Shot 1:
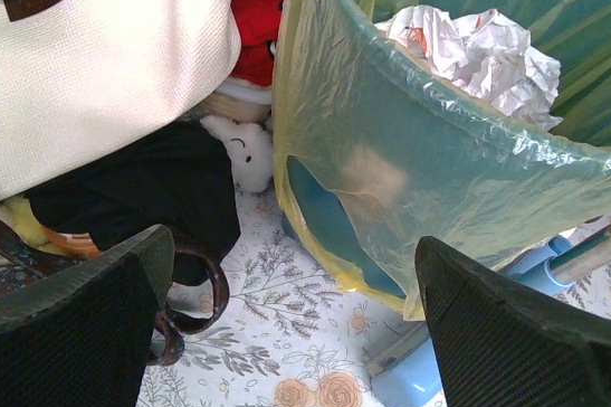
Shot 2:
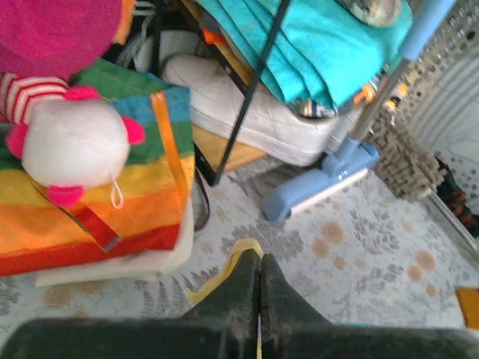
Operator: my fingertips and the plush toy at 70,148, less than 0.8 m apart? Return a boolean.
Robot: true
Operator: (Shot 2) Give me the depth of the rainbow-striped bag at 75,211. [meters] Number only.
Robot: 0.415
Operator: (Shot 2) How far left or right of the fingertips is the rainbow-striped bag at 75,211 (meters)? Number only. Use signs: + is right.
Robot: -0.227
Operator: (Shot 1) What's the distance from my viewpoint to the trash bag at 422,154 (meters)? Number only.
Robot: 0.182
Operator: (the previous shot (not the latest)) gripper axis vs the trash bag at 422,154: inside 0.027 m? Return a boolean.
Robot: false
